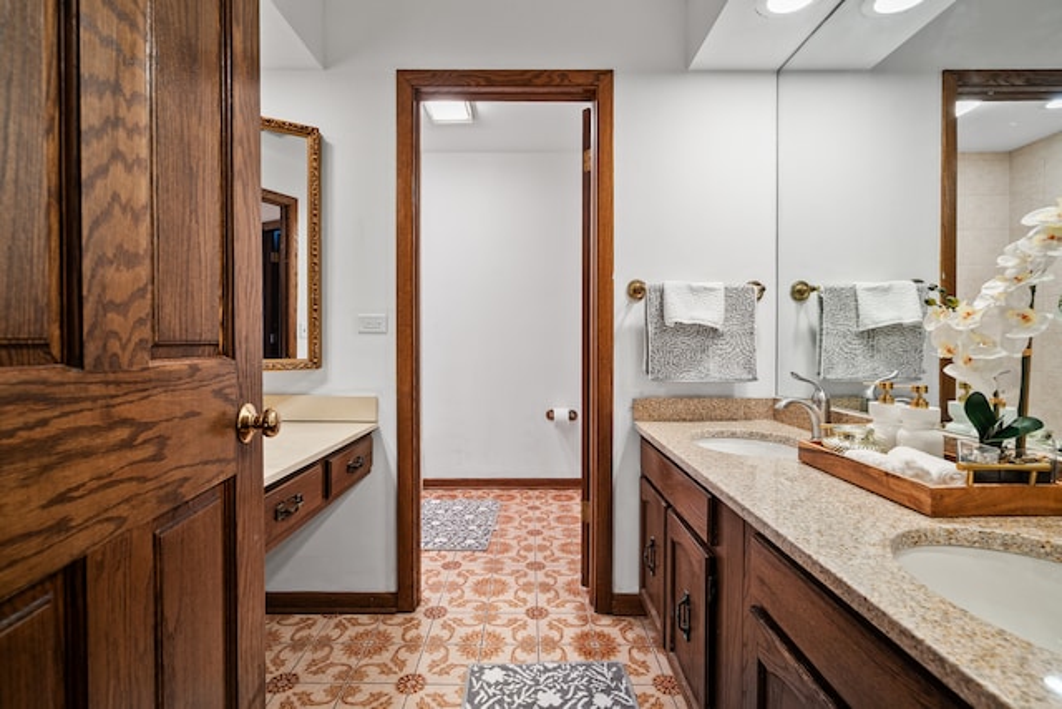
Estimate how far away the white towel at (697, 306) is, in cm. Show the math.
Opposite edges: (662, 306), (725, 306)
True span ≈ 23.3 cm
Span in pixels = 725 - 662 = 63 px
Focal length ≈ 490 px
Distance from the camera = focal length × true span / span in pixels = 490 × 23.3 / 63 = 181.2 cm
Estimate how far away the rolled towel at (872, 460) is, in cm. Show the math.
Opposite edges: (845, 450), (907, 469)
True span ≈ 13.7 cm
Span in pixels = √((907 - 845)² + (469 - 450)²) = 65 px
Distance from the camera = focal length × true span / span in pixels = 490 × 13.7 / 65 = 103.3 cm
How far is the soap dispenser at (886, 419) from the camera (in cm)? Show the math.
Opposite edges: (879, 382), (890, 448)
True span ≈ 16.2 cm
Span in pixels = √((890 - 879)² + (448 - 382)²) = 67 px
Distance from the camera = focal length × true span / span in pixels = 490 × 16.2 / 67 = 118.5 cm
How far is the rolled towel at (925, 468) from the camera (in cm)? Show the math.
Opposite edges: (886, 455), (965, 481)
True span ≈ 15.6 cm
Span in pixels = √((965 - 886)² + (481 - 455)²) = 83 px
Distance from the camera = focal length × true span / span in pixels = 490 × 15.6 / 83 = 92.1 cm
